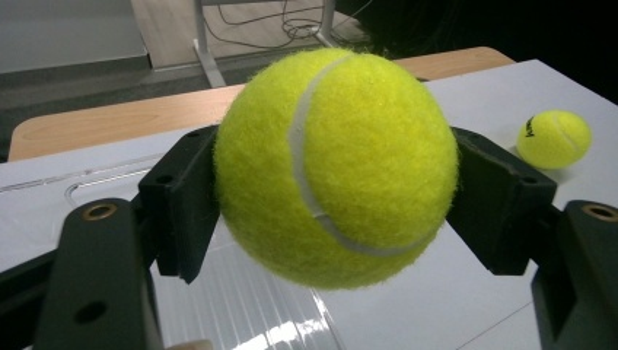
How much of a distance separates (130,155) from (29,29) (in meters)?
1.564

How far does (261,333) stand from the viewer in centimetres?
21.5

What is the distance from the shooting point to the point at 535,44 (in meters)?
1.097

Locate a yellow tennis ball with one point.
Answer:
(335,168)

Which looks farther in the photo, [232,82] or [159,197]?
[232,82]

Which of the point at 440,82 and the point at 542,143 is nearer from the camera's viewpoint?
the point at 542,143

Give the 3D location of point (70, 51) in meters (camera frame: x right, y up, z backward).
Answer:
(-1.110, 0.575, -1.460)

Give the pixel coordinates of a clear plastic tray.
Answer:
(241, 309)

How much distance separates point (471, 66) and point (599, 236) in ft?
2.015

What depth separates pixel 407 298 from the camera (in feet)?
0.806

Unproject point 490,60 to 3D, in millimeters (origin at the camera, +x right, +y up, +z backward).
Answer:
(353, 223, -611)

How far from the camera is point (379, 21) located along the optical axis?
74.67 inches

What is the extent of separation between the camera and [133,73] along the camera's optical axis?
5.203 feet

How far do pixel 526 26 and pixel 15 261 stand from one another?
145.7 cm

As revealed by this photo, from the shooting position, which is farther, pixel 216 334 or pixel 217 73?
pixel 217 73

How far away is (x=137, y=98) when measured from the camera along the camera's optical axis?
57.44 inches

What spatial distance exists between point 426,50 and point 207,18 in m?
1.431

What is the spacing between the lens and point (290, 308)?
0.751 feet

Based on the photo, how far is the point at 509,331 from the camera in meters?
0.238
